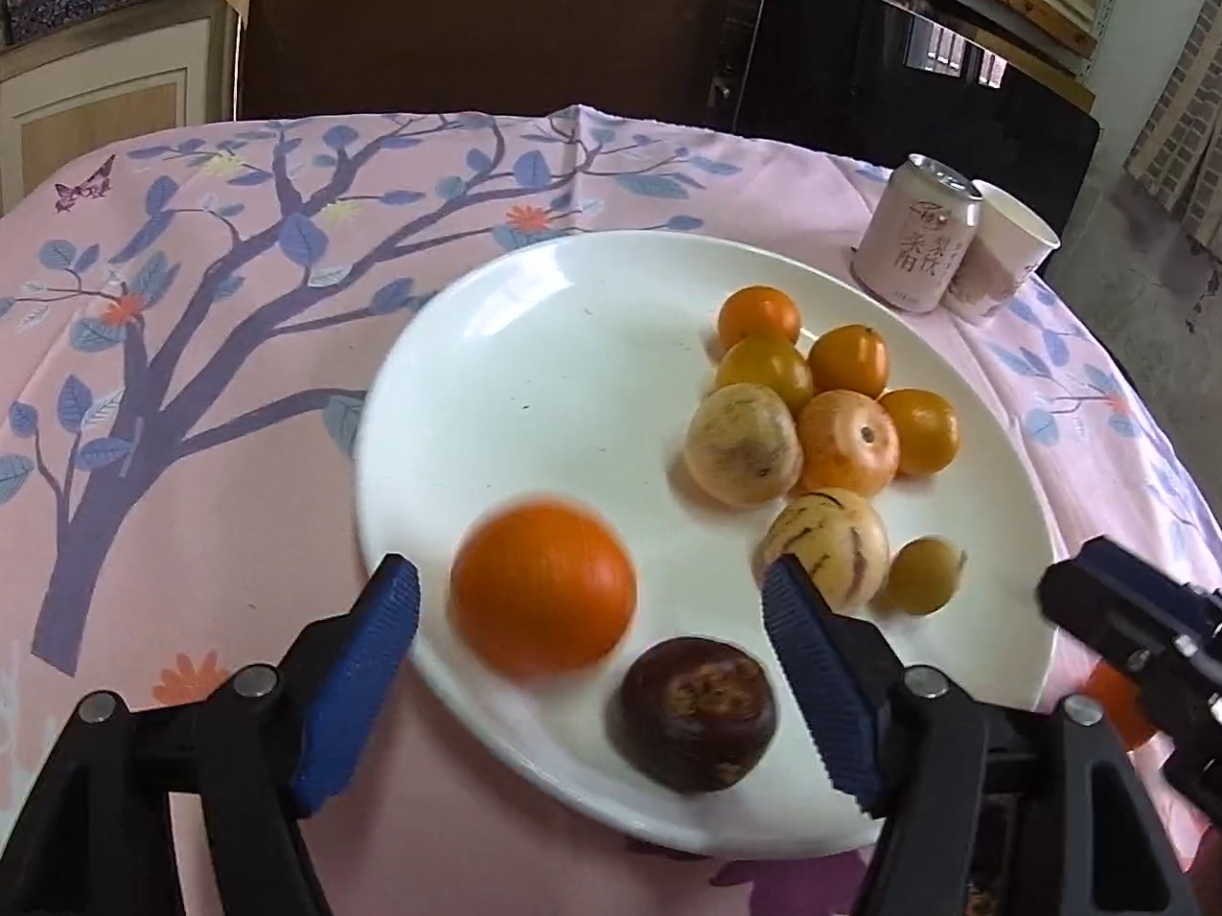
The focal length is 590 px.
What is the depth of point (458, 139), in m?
0.374
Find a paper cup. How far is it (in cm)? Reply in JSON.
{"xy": [1010, 244], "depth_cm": 29.3}
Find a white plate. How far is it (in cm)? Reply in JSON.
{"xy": [558, 370], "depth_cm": 23.2}
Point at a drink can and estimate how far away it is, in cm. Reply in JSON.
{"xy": [925, 218], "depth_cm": 29.3}
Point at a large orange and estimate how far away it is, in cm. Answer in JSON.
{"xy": [541, 582], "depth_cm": 12.0}
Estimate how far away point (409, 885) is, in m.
0.108
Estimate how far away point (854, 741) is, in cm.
6.8
